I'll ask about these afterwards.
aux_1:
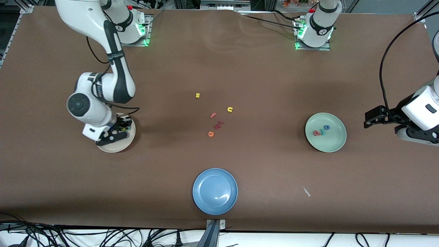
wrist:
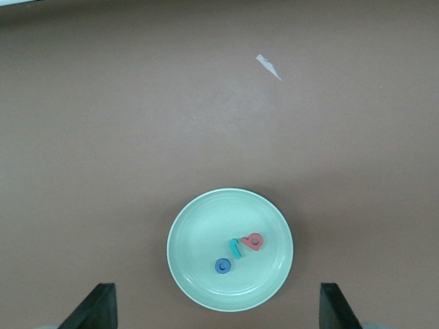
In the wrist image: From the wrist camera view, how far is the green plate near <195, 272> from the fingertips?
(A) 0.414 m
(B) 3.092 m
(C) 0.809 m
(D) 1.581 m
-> A
